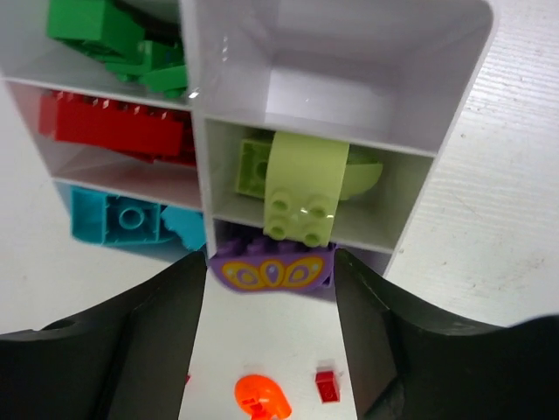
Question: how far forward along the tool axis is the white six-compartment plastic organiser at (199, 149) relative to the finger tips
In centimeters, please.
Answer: 3.6

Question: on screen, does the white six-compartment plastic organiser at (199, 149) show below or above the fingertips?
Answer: above

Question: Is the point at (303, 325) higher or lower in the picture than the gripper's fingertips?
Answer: lower

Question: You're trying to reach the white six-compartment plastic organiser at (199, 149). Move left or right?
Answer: left

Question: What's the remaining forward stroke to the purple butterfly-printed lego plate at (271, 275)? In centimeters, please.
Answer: 0.5

